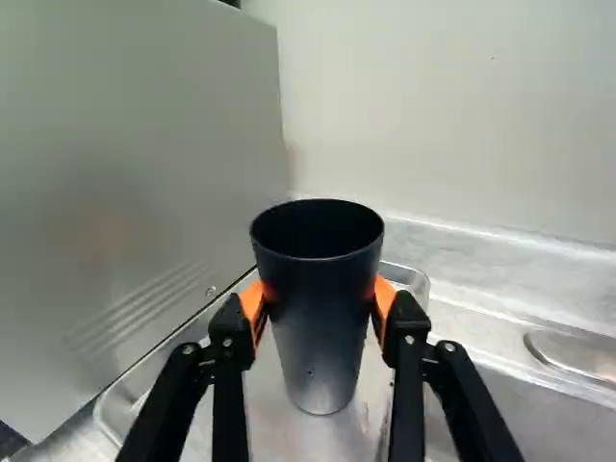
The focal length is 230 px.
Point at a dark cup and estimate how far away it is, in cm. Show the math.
Pixel: (318, 245)
Endpoints: (288, 392), (322, 199)
Size in pixels = sqrt((322 - 288)**2 + (392 - 199)**2) = 196 px
Physical size ~ 16.0 cm
Distance = focal length * physical size / size in pixels = 230 * 16.0 / 196 = 18.8 cm
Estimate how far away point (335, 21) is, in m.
0.302
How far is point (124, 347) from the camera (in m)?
0.197
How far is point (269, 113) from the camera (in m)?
0.288
